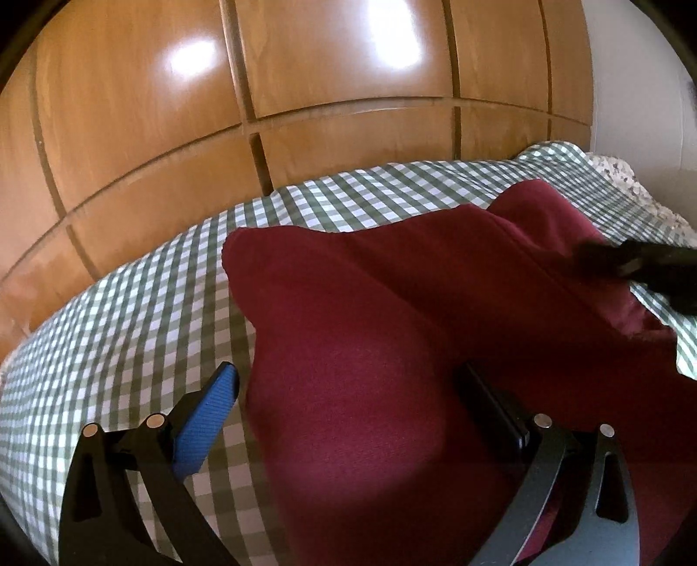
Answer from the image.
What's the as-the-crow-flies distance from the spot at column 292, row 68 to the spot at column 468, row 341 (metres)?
Around 0.443 m.

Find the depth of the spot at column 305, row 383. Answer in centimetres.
About 8.7 cm from the camera.

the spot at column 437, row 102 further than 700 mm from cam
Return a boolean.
false

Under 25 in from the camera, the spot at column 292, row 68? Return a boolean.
true

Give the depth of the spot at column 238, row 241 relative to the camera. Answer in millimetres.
163 mm, roughly.

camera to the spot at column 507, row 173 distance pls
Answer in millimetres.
It's 393 mm away.

